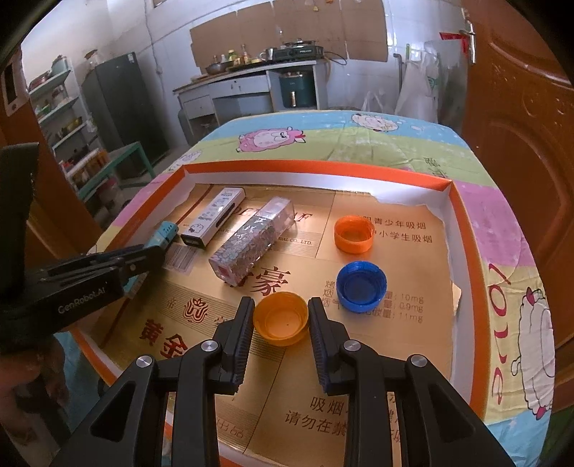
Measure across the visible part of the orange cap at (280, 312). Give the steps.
True size ~ 3.1 cm
Edge pixels: (280, 291), (280, 347)
Apparent size = 347 - 291 = 56 px
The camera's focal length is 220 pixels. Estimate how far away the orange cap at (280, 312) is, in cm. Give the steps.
Distance from the camera = focal length * true size / apparent size = 220 * 3.1 / 56 = 12.2 cm
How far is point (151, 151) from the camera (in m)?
2.120
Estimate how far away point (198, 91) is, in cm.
136.7
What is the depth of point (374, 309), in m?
0.124
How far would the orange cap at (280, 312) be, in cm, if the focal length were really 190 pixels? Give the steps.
Distance from the camera = focal length * true size / apparent size = 190 * 3.1 / 56 = 10.5 cm
